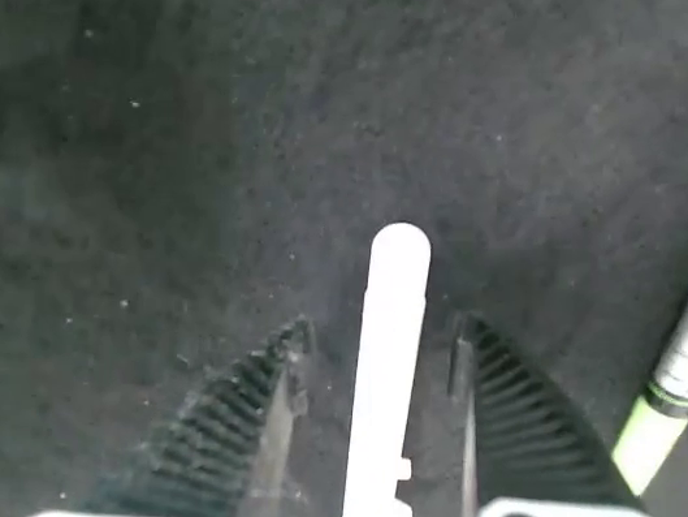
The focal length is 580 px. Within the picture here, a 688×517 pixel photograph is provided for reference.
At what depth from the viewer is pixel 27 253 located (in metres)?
0.141

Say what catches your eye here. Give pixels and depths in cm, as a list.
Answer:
- white stick (390,348): 13.7 cm

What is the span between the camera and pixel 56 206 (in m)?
0.135

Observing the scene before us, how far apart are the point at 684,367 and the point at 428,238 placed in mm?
67

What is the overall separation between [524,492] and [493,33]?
0.266 ft

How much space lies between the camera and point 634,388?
141mm

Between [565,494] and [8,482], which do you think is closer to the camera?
[565,494]

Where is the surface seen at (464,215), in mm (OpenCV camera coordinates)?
(26, -9, 126)

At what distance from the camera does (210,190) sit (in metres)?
0.130

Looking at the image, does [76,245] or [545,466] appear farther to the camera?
[76,245]

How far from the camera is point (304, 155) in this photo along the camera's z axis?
0.124 meters

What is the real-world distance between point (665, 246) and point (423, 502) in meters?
0.096

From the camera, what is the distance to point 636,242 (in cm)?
12.5

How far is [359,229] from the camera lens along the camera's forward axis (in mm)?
130

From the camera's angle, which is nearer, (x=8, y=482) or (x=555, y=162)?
(x=555, y=162)

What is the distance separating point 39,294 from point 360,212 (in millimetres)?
81

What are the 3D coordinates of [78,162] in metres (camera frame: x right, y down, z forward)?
(-0.056, -0.020, 0.130)

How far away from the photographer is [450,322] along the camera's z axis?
0.138 m
